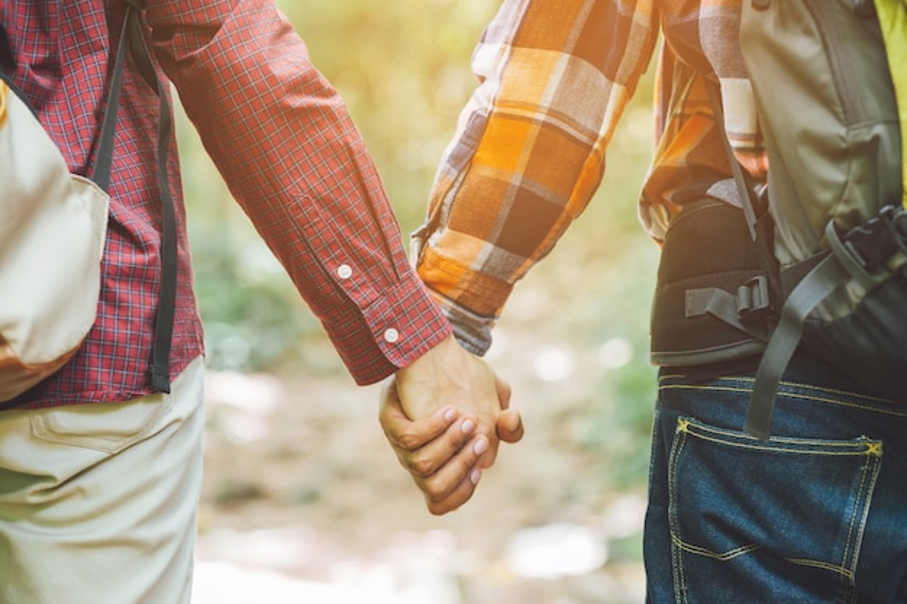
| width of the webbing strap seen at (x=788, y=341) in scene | 0.8 inches. |
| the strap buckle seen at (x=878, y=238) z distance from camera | 41.1 inches. |
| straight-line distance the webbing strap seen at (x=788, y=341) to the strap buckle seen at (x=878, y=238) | 4.3 inches. |
